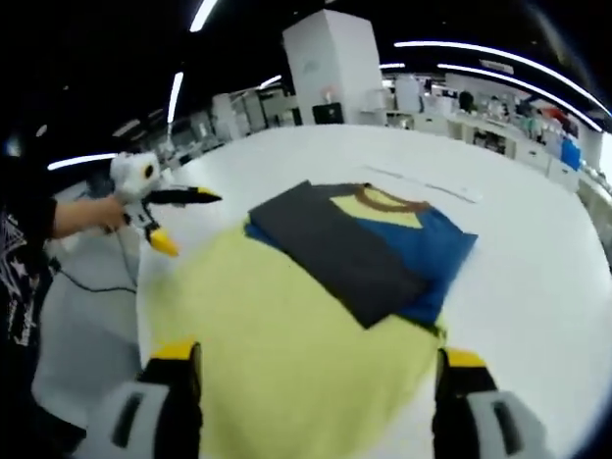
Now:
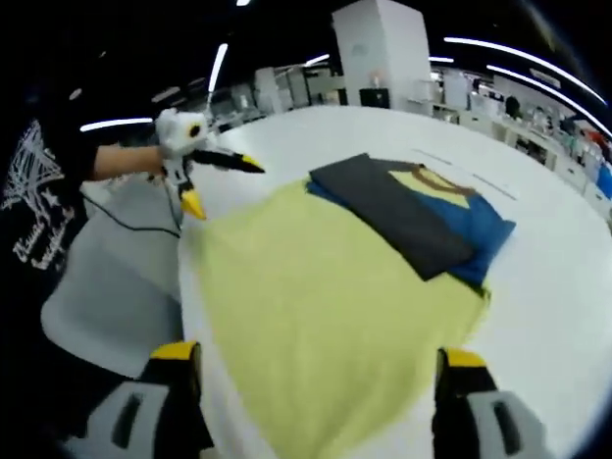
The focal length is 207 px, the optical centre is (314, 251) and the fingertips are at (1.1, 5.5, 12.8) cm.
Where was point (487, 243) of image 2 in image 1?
[444, 267]
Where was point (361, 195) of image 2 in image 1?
[297, 234]
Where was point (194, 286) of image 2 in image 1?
[151, 342]
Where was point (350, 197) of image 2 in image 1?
[286, 238]
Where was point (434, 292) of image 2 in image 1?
[378, 341]
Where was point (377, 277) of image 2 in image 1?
[312, 331]
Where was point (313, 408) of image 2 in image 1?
[267, 450]
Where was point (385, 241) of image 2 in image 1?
[322, 287]
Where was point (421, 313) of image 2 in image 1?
[361, 368]
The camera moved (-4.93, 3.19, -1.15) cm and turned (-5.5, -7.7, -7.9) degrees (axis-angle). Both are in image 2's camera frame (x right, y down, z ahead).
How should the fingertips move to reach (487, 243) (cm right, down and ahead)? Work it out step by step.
Same point in image 1: (444, 267)
Lens distortion: too large to triangulate
Depth ≈ 18.8 cm
Right of the camera ≈ 21.3 cm
Down from the camera ≈ -1.0 cm
From the fingertips = (right, down, depth) - fingertips = (21.3, -1.0, 18.8) - (1.1, 5.5, 12.8) = (20.2, -6.5, 6.0) cm
Would closing now pinch that exact spot? no
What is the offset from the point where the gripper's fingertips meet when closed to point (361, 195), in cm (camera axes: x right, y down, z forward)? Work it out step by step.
Same point in image 1: (297, 234)
Lens distortion: small
Without the rotation = (297, 234) rotated by (5.5, 7.7, 7.9) degrees = (329, 214)
Disparity in x = 329 - 361 = -32 px
Pixels from centre = 329 - 314 = 15 px
Depth = (focal length · move right - pixels from centre · move ahead) / disparity = (207 · (-4.93) - 15 · (-1.15)) / (-32) = (-1020.51 - (-17.25)) / (-32) = -1003.26 / (-32) = 31.4 cm
Right of the camera ≈ 7.4 cm
Down from the camera ≈ -8.9 cm
From the fingertips = (right, down, depth) - fingertips = (7.4, -8.9, 31.4) - (1.1, 5.5, 12.8) = (6.3, -14.4, 18.6) cm
Would closing now pinch that exact spot? no
